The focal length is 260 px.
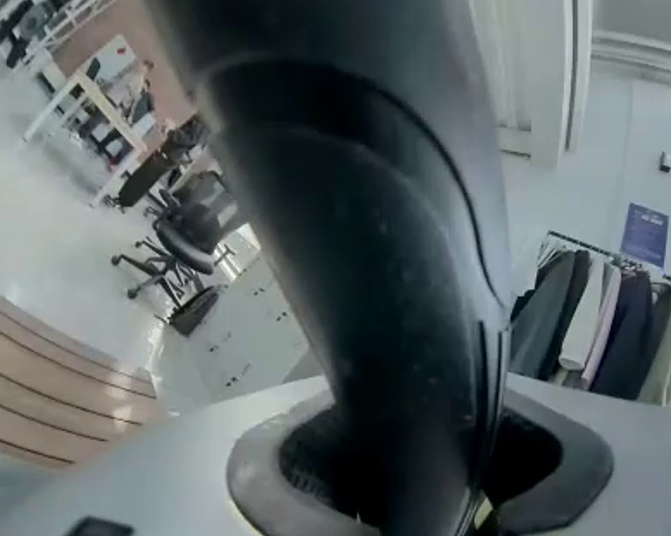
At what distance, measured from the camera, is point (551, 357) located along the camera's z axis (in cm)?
64.6

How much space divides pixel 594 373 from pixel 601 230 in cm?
111.7

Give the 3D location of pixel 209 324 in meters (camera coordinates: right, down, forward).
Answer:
(-0.848, 0.379, 1.761)

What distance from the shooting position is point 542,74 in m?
1.006

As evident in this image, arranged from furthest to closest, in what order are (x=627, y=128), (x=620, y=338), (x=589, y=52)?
(x=627, y=128), (x=589, y=52), (x=620, y=338)

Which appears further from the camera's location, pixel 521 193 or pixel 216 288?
pixel 216 288

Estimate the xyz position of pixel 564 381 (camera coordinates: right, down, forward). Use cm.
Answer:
(74.2, 42.2, 62.4)

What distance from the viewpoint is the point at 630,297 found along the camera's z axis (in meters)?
0.567

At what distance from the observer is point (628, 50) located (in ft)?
3.892

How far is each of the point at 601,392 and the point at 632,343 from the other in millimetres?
213

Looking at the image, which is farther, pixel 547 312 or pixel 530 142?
pixel 530 142

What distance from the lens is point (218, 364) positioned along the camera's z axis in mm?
1525

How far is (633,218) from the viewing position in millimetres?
923

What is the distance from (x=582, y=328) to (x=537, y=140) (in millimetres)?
1572

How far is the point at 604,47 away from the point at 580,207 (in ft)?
10.084

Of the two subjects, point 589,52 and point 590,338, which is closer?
point 590,338

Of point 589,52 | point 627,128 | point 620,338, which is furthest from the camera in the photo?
point 627,128

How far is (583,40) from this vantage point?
75.4cm

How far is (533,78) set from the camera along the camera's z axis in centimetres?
106.9

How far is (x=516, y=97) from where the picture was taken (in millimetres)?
1471

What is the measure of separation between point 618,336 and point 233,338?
185.3 cm

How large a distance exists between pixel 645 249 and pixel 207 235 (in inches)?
127.66

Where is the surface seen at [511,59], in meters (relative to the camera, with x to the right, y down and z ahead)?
(1.192, -1.570, 1.255)
